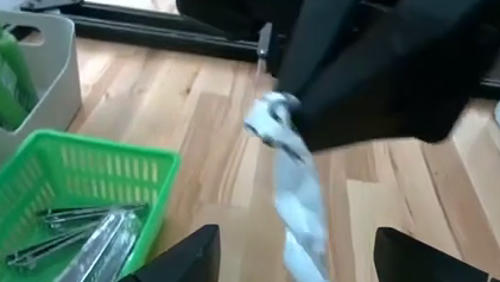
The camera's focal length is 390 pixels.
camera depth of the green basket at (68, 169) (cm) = 29.9
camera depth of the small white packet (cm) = 7.7
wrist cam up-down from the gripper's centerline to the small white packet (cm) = up 2.4
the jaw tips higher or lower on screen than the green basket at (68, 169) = lower
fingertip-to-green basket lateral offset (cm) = left 16.5
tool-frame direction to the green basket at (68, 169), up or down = down
